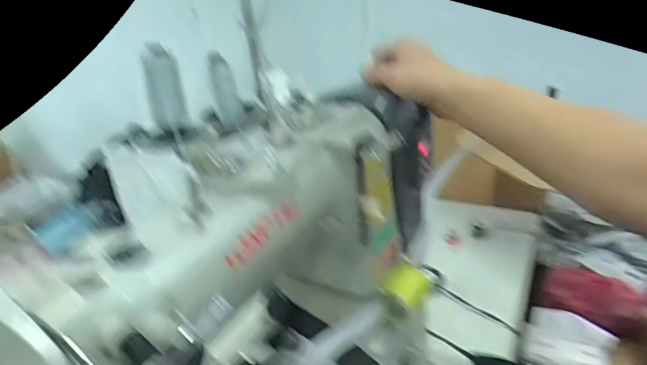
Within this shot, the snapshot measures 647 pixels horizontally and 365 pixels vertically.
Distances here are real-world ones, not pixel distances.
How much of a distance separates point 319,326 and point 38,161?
2.548 m

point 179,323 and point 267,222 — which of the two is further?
point 267,222

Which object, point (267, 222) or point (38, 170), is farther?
point (38, 170)

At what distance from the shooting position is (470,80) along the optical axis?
439mm

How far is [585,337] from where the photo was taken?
0.879 meters

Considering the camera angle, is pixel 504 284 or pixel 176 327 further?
pixel 504 284

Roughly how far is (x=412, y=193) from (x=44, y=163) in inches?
100.52

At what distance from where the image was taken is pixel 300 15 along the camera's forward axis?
4.263 ft

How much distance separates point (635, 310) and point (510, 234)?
30.7cm

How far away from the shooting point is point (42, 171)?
247.3 cm

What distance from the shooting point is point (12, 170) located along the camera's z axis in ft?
7.952

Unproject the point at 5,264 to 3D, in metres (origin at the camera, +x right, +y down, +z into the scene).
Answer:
(-0.816, 0.211, 1.128)

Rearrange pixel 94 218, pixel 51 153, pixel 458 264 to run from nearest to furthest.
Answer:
1. pixel 458 264
2. pixel 94 218
3. pixel 51 153

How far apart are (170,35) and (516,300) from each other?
1265 mm

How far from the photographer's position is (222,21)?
130.7 cm

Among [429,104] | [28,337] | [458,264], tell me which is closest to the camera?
[28,337]

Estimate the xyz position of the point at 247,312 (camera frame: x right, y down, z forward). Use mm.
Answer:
(-92, 157, 532)

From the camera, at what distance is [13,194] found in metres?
2.071

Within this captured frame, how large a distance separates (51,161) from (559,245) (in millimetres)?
2525

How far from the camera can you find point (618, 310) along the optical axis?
971mm

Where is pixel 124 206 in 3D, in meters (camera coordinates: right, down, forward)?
(-0.636, 0.078, 1.406)

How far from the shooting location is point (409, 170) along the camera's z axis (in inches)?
20.05

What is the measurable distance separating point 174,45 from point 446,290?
3.810ft
